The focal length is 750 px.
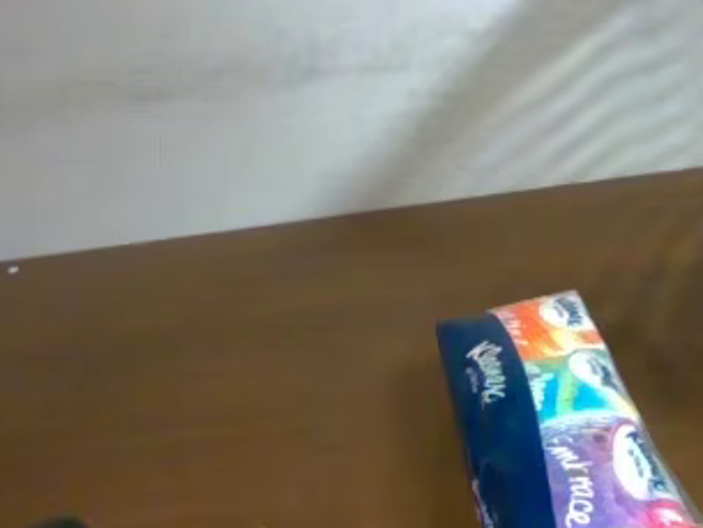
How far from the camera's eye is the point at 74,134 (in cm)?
66.6

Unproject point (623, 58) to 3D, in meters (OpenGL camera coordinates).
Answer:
(0.206, 0.157, -0.548)

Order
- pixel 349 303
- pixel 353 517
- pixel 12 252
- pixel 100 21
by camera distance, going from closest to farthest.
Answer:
pixel 353 517 < pixel 349 303 < pixel 100 21 < pixel 12 252

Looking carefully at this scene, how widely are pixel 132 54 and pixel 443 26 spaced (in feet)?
0.788

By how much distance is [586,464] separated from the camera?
0.247m

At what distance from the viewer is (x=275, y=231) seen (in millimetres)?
661

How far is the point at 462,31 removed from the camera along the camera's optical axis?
0.563m

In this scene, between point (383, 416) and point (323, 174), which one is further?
point (323, 174)

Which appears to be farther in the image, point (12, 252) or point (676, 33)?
point (12, 252)

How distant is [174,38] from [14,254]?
0.867ft

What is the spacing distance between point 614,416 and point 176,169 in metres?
0.485

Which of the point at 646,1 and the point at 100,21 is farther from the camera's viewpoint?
the point at 100,21

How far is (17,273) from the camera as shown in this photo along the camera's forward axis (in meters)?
0.708

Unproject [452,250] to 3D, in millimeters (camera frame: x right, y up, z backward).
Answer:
(76, 10, -551)

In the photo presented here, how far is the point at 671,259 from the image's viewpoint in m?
0.461

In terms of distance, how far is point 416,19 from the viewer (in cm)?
56.6

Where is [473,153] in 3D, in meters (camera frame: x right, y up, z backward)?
(0.100, 0.090, -0.608)

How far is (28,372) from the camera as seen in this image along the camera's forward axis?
0.541 metres

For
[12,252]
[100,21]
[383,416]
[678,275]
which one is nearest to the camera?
[383,416]

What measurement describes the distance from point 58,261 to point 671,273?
1.717 feet

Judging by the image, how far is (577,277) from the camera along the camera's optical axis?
0.470 m

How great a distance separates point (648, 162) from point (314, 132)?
0.893 ft

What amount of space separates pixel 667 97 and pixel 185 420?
0.416 meters
